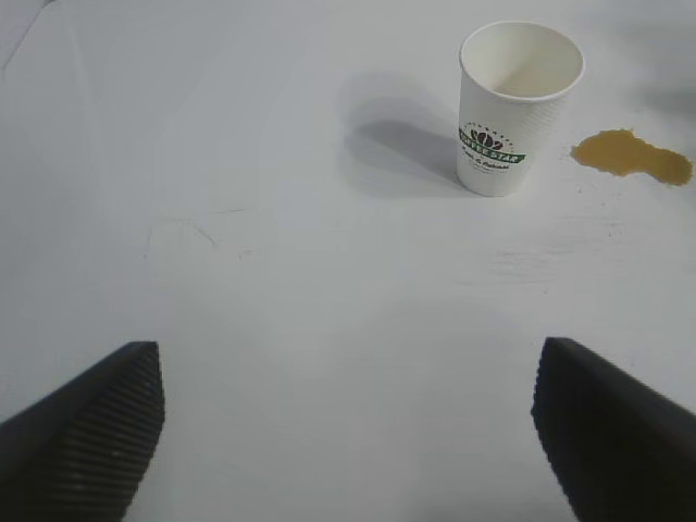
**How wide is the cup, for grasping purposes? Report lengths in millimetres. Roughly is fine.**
74

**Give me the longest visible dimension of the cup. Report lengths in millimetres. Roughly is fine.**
131

